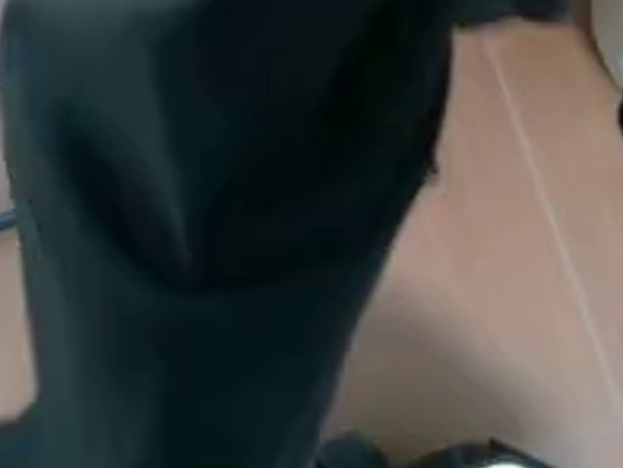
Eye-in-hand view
In the real scene, pixel (482,396) and pixel (551,93) are separated by 1.2 ft, point to point.
The estimated depth of pixel (434,365) from the camera is 4.0 ft.
Along the camera's viewing axis, pixel (368,403) is 4.0 ft out.
From the lens, pixel (453,311) is about 4.0 ft away.
The distance between the lens and pixel (482,396) is 4.1 ft.
From the lens, pixel (555,292) is about 4.1 ft away.
In this image, the depth of pixel (551,93) is roughly 4.1 ft.
The real-world distance between pixel (368,403) and pixel (434,365) is approximately 0.3 ft.
